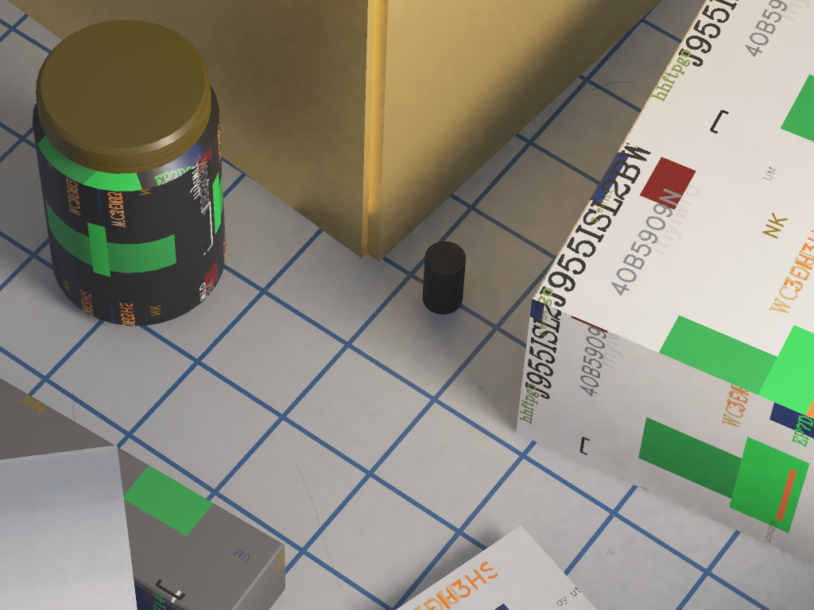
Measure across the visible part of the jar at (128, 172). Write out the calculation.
Physical span: about 6.8 cm
Edge pixels: (40, 177), (221, 168)
Apparent span = sqrt((221 - 40)^2 + (177 - 168)^2) = 181 px
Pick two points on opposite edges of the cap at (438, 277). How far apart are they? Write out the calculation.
Physical span: about 1.6 cm
Edge pixels: (424, 276), (464, 279)
Apparent span = sqrt((464 - 424)^2 + (279 - 276)^2) = 40 px
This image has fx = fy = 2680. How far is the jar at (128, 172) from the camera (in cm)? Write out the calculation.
Depth = focal length * physical span / apparent span = 2680 * 6.8 / 181 = 100.7 cm
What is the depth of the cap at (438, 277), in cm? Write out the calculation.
Depth = focal length * physical span / apparent span = 2680 * 1.6 / 40 = 107.2 cm
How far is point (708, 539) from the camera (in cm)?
102.3
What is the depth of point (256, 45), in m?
1.04
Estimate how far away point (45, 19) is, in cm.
114.9
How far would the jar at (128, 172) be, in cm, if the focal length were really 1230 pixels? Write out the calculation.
Depth = focal length * physical span / apparent span = 1230 * 6.8 / 181 = 46.2 cm
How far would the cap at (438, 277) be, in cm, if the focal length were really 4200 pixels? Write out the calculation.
Depth = focal length * physical span / apparent span = 4200 * 1.6 / 40 = 168.0 cm
